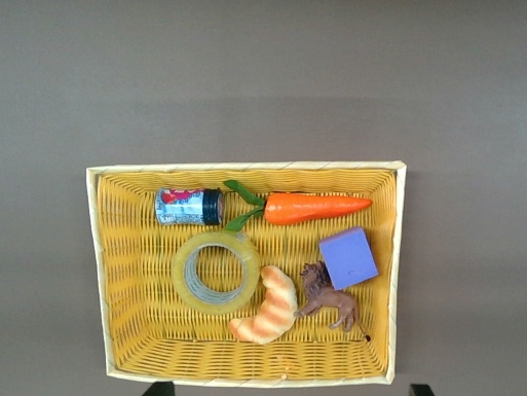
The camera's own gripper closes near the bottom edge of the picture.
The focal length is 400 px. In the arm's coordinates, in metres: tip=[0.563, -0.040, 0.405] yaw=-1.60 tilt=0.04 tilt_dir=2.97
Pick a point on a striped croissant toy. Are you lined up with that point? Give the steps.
Striped croissant toy: pixel (274, 318)
Where the gripper would land: (312, 247)
Offset right in the image ≈ -0.052 m
Offset up in the image ≈ -0.091 m
Image right, in the arm's axes = (cos(yaw), sin(yaw)) = (cos(-1.60), sin(-1.60)) = (-0.029, -1.000)
Image up, in the arm's axes = (-sin(yaw), cos(yaw)) = (1.000, -0.029)
Move = offset right × image right + offset up × image up = -0.052 × (-0.029, -1.000) + (-0.091) × (1.000, -0.029) = (-0.089, 0.055) m
New position = tip + move = (0.563, -0.040) + (-0.089, 0.055) = (0.474, 0.015) m
Distance to move = √((-0.089)² + 0.055²) = 0.105 m
Lined up (within 0.02 m)? 0.105 ≥ 0.02, so no
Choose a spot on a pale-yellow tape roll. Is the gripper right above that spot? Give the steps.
Pale-yellow tape roll: pixel (213, 302)
Where the gripper would land: (312, 247)
Offset right in the image ≈ -0.132 m
Offset up in the image ≈ -0.065 m
Image right, in the arm's axes = (cos(yaw), sin(yaw)) = (cos(-1.60), sin(-1.60)) = (-0.029, -1.000)
Image up, in the arm's axes = (-sin(yaw), cos(yaw)) = (1.000, -0.029)
Move = offset right × image right + offset up × image up = -0.132 × (-0.029, -1.000) + (-0.065) × (1.000, -0.029) = (-0.061, 0.134) m
New position = tip + move = (0.563, -0.040) + (-0.061, 0.134) = (0.502, 0.094) m
Distance to move = √((-0.061)² + 0.134²) = 0.147 m
Lined up (within 0.02 m)? 0.147 ≥ 0.02, so no
